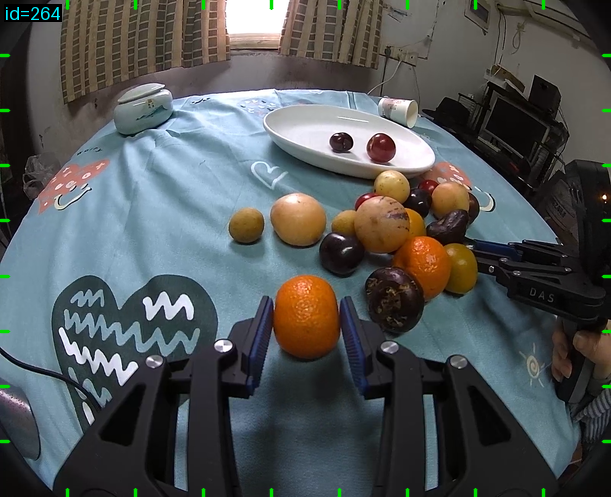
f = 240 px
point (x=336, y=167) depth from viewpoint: 24 cm
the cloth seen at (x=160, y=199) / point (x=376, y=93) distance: 122 cm
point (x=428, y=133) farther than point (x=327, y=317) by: 34 cm
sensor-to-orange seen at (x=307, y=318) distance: 10 cm
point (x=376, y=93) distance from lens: 102 cm
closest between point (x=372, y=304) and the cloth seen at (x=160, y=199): point (x=372, y=304)
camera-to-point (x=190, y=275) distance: 15 cm
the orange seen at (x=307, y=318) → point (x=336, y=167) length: 18 cm
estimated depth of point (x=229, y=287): 15 cm
